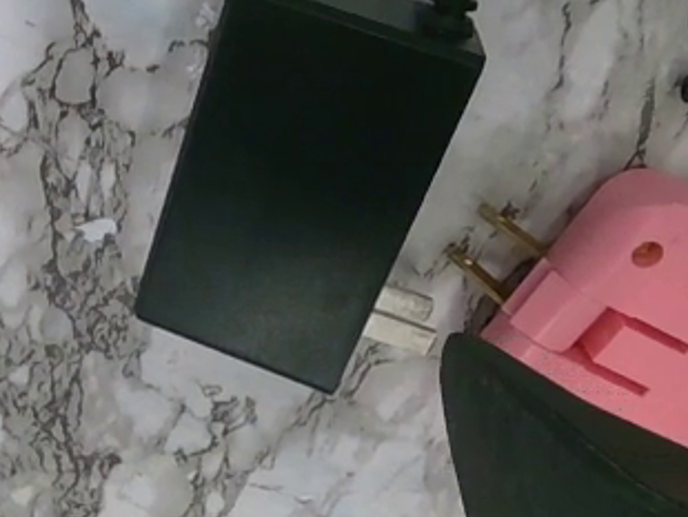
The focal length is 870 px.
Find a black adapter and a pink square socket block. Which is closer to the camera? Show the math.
Black adapter: pixel (334, 89), depth ≈ 14.5 cm
Pink square socket block: pixel (669, 309), depth ≈ 17.0 cm
Depths: 14.5 < 17.0
Closer to the camera: black adapter
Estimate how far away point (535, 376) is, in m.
0.12
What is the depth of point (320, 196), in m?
0.15
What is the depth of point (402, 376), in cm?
20.8
